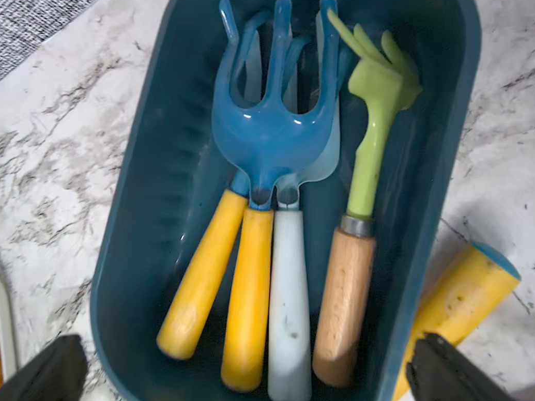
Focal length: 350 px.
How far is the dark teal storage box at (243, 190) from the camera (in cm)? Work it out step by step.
Actual size: about 16.5 cm
Opposite edges: (124, 159), (433, 240)
Apparent size = sqrt((433 - 124)^2 + (240 - 159)^2) = 319 px
Distance = focal length * actual size / apparent size = 350 * 16.5 / 319 = 18.1 cm
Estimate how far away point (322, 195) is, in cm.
21.9
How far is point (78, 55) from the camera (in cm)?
34.0
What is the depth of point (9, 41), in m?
0.332
